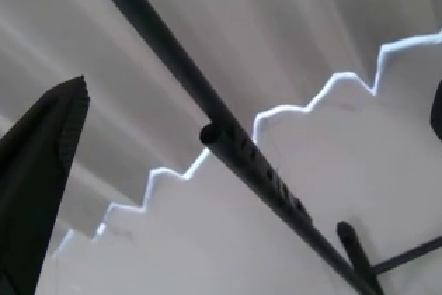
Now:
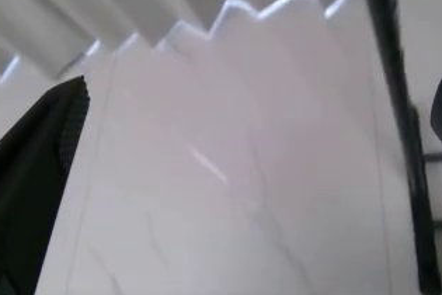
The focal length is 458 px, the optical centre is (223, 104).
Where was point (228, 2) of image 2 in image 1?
[152, 172]
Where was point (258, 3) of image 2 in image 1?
[180, 166]
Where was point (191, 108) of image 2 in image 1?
[144, 289]
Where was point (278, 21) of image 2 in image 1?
[203, 177]
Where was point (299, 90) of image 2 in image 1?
[241, 238]
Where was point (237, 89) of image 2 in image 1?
[183, 255]
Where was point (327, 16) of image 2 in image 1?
hidden
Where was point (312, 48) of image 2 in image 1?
[240, 193]
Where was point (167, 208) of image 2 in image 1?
out of view
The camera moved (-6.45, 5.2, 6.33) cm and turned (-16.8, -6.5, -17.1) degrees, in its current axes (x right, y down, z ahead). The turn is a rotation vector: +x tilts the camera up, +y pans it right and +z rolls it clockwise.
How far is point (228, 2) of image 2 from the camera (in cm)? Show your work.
Match in image 1: (152, 172)
Lens distortion: small
Without the rotation = (152, 172) rotated by (16.8, 6.5, 17.1) degrees = (207, 22)
Parallax in x = 207 − 228 = -21 px
Pixels from centre = 207 − 223 = -16 px
Depth = (focal length × move right − pixels from centre × move ahead) ÷ parallax = (458 × (-6.45) − (-16) × 6.33) ÷ (-21) = (-2954.1 − (-101.28)) ÷ (-21) = -2852.82 ÷ (-21) = 135.8 cm
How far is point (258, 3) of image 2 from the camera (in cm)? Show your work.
Match in image 1: (180, 166)
Lens distortion: small
Without the rotation = (180, 166) rotated by (16.8, 6.5, 17.1) degrees = (235, 25)
Parallax in x = 235 − 258 = -23 px
Pixels from centre = 235 − 223 = 12 px
Depth = (focal length × move right − pixels from centre × move ahead) ÷ parallax = (458 × (-6.45) − 12 × 6.33) ÷ (-23) = (-2954.1 − 75.96) ÷ (-23) = -3030.06 ÷ (-23) = 131.7 cm
